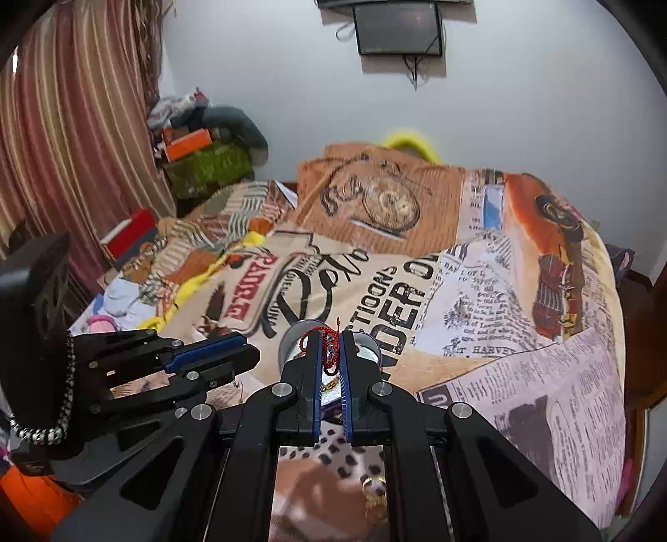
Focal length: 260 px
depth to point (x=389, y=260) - 414 mm
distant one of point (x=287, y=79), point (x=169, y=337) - Point (x=287, y=79)
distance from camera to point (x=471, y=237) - 468 mm
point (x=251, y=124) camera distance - 1320 mm
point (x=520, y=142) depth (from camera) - 862 mm
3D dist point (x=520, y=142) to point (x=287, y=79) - 1299 mm
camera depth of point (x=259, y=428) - 61 mm
